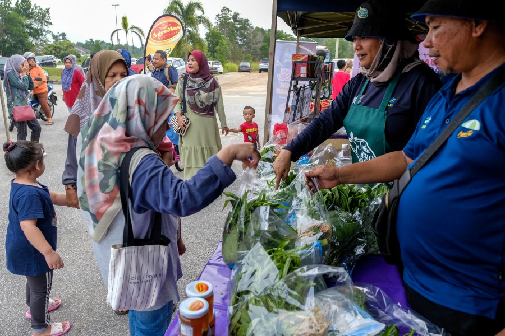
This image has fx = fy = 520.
Can you measure the plastic bag of greens at (237, 217) to the floral patterned headscarf at (114, 143)? In m, please. Just the number. 0.52
Can you measure the surface at (393, 132) to the jar with orange lid at (202, 293)? In m, please. Just the number. 1.22
Can you measure the surface at (402, 85) to the handbag at (137, 258)? In m, please. Just the number. 1.35
Can you measure the surface at (442, 195) to the surface at (119, 222)? In m, please. Just the number. 1.17
How far from the camera would you say the handbag at (137, 258) is? In m, please. Just the number. 1.96
Judge whether the floral patterned headscarf at (114, 143) lies more than 1m away from the camera. Return a boolean. True
Of the plastic bag of greens at (237, 217) and the jar with orange lid at (202, 293), which one is farther from the camera? plastic bag of greens
